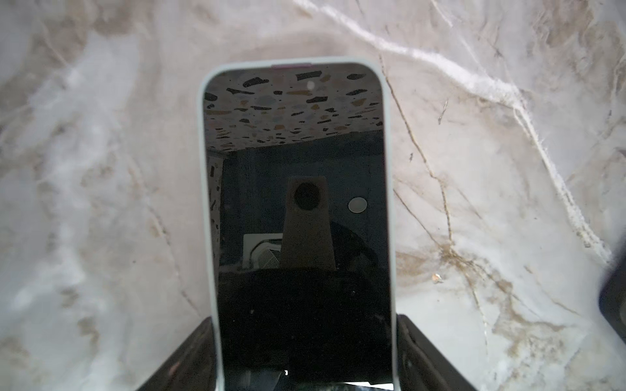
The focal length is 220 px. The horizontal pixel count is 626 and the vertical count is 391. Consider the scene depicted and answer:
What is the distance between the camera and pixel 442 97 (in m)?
0.123

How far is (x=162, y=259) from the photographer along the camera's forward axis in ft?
0.307

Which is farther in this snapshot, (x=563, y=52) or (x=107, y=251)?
(x=563, y=52)

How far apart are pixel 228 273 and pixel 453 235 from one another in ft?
0.399

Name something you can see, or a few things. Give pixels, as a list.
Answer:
- phone (297, 162)

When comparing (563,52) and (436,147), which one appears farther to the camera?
(563,52)

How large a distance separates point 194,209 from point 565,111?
231mm

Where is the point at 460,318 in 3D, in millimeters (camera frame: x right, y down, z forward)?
(88, 61, 127)

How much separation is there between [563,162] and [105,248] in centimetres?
25.9

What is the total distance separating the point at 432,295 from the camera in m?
0.123

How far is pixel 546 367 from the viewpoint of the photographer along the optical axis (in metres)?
0.142

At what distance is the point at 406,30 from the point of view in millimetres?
118

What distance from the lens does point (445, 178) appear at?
124 mm

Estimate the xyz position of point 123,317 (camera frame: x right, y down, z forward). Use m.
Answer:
(-0.076, 0.043, 0.091)

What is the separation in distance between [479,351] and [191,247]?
16.8 cm

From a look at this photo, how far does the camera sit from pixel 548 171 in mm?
141

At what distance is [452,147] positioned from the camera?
4.92 inches

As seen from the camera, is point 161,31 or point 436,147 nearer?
point 161,31
